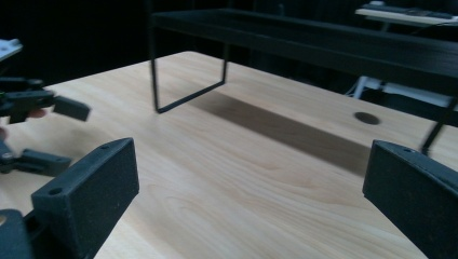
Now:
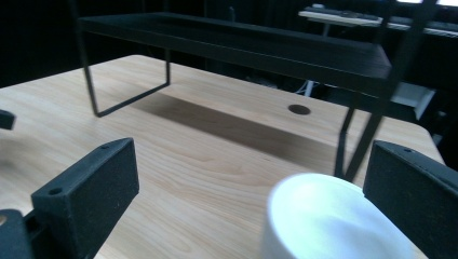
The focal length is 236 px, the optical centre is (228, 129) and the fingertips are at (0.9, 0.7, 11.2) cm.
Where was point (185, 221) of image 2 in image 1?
[257, 237]
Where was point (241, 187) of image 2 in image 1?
[314, 203]
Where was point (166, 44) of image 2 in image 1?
[243, 41]
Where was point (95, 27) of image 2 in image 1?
[167, 23]
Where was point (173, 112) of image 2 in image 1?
[231, 113]
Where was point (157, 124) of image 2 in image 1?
[216, 125]
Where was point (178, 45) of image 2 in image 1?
[256, 43]
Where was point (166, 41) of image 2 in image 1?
[244, 38]
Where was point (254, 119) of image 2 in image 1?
[318, 126]
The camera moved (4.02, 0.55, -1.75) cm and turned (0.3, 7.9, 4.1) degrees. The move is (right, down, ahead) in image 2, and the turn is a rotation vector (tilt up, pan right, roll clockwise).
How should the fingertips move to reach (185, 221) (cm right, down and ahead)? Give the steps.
Match in image 1: (257, 237)
Lens distortion: small
With the camera's turn undone = (257, 237) rotated by (-0.3, -7.9, -4.1) degrees = (232, 236)
Parallax in x = 232 − 185 = 47 px
Pixels from centre = 232 − 228 = 4 px
Depth = (focal length × move right − pixels from centre × move ahead) / parallax = (236 × 4.02 − 4 × (-1.75)) / 47 = (948.72 − (-7)) / 47 = 955.72 / 47 = 20.3 cm
Right of the camera = (x − centre x) × depth / focal length = (185 − 228) × 20.3 / 236 = -3.7 cm
Down from the camera = (y − centre y) × depth / focal length = (221 − 129) × 20.3 / 236 = 7.9 cm
From the fingertips = (right, down, depth) − fingertips = (-3.7, 7.9, 20.3) − (0.9, 0.7, 11.2) = (-4.6, 7.2, 9.1) cm
Between the fingers? no
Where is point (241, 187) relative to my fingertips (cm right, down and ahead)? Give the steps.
Match in image 1: (314, 203)
Lens distortion: small
With the camera's turn undone = (314, 203) rotated by (-0.3, -7.9, -4.1) degrees = (284, 196)
Parallax in x = 284 − 241 = 43 px
Pixels from centre = 284 − 228 = 56 px
Depth = (focal length × move right − pixels from centre × move ahead) / parallax = (236 × 4.02 − 56 × (-1.75)) / 43 = (948.72 − (-98)) / 43 = 1046.72 / 43 = 24.3 cm
Right of the camera = (x − centre x) × depth / focal length = (241 − 228) × 24.3 / 236 = 1.3 cm
Down from the camera = (y − centre y) × depth / focal length = (187 − 129) × 24.3 / 236 = 6.0 cm
From the fingertips = (right, down, depth) − fingertips = (1.3, 6.0, 24.3) − (0.9, 0.7, 11.2) = (0.4, 5.3, 13.1) cm
Between the fingers? no
